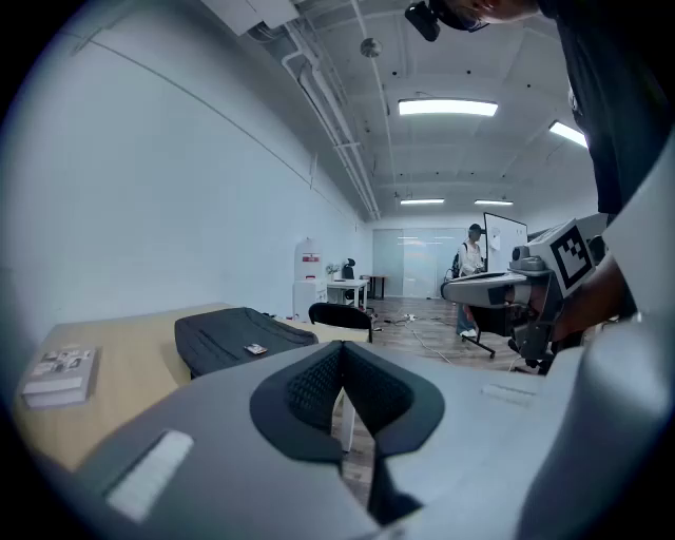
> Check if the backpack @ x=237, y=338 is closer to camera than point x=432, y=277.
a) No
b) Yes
b
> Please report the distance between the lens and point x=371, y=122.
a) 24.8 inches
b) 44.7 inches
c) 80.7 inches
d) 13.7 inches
c
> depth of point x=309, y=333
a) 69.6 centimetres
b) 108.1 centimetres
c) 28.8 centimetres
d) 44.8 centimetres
d
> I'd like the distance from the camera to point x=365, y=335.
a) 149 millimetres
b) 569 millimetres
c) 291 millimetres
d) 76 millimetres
b
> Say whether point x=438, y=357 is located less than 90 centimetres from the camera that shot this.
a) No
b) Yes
a
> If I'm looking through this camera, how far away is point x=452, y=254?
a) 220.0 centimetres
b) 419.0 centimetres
b
